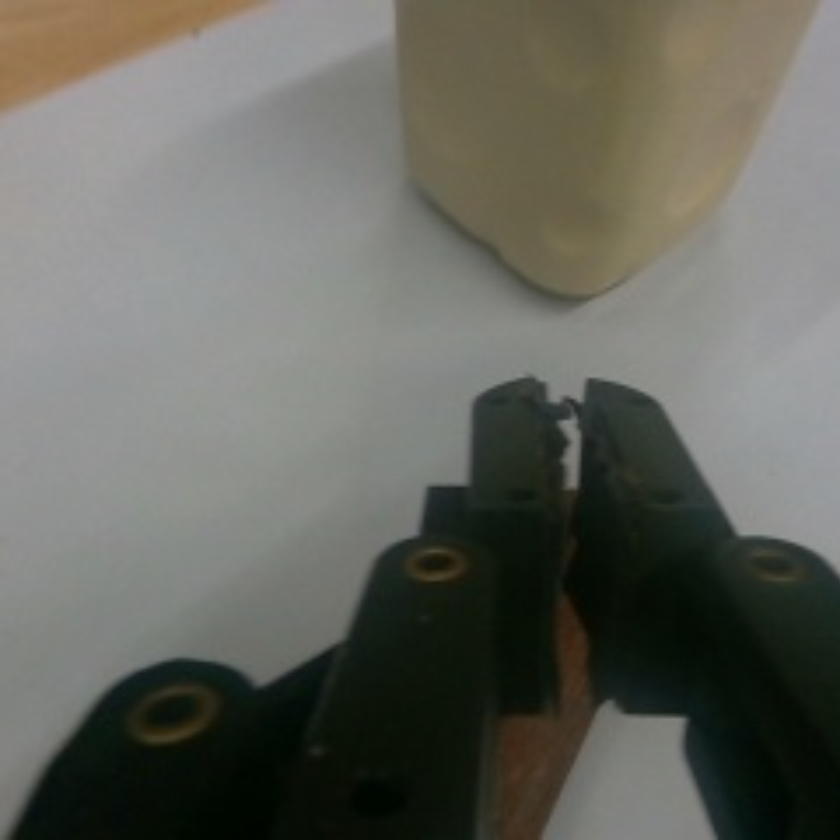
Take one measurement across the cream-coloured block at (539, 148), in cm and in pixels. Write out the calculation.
Real size ≈ 9.3 cm
Endpoints: (407, 148), (750, 148)
Size in pixels = 750 - 407 = 343 px
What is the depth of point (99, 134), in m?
0.241
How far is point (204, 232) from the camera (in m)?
0.223
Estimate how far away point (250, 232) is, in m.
0.224
